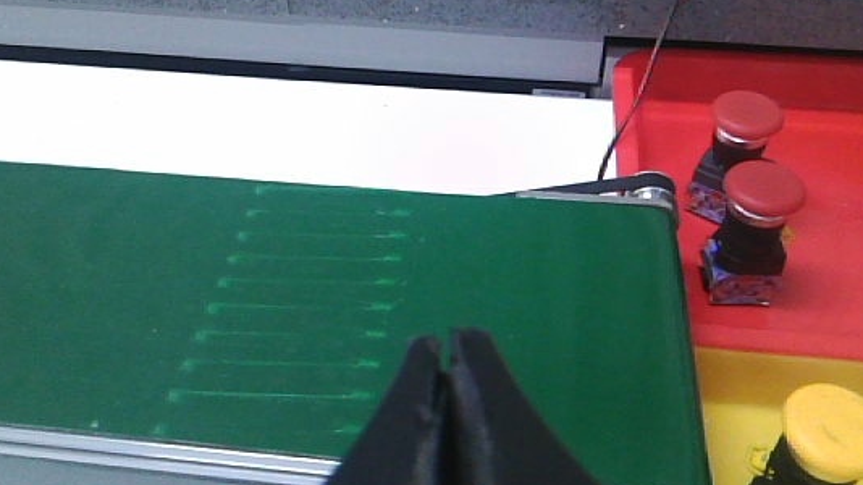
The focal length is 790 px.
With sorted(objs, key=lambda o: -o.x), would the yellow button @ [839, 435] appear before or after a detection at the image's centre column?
before
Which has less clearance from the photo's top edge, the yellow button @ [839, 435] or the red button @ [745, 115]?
the red button
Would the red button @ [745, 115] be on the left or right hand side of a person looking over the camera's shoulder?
right
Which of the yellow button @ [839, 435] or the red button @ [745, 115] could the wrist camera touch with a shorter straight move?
the yellow button
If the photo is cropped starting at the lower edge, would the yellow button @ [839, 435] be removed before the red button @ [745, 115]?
yes
